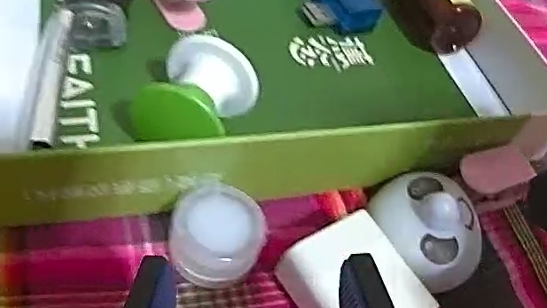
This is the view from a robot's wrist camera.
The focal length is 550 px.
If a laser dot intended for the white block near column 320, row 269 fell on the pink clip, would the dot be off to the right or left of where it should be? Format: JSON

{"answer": "right"}

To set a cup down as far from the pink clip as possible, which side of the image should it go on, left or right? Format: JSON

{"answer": "left"}

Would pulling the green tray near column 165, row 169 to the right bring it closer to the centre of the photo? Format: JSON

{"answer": "yes"}

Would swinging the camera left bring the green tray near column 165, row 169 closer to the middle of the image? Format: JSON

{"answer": "yes"}

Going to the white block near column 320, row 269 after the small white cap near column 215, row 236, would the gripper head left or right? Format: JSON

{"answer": "right"}

